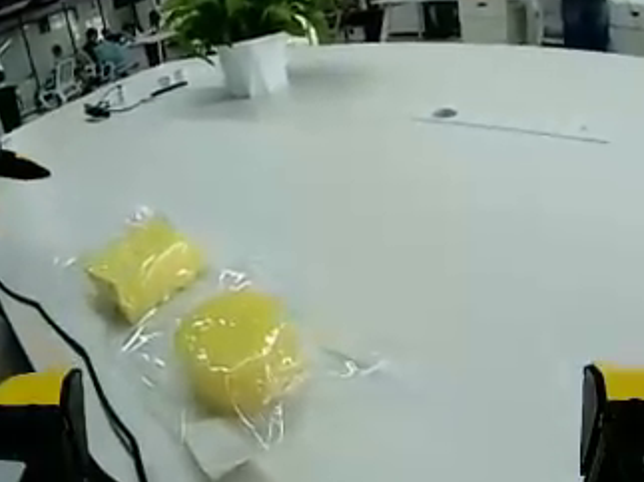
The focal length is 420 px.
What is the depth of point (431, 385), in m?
0.226
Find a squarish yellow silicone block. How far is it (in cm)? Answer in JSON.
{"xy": [152, 261], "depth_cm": 32.8}
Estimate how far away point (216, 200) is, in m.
0.487
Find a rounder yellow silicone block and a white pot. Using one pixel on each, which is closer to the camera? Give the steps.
Rounder yellow silicone block: pixel (236, 345), depth ≈ 22.7 cm
White pot: pixel (254, 66), depth ≈ 84.0 cm
Depths: 22.7 < 84.0
Answer: rounder yellow silicone block
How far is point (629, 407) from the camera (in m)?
0.068
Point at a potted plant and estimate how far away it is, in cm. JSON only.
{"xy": [236, 12], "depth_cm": 71.7}
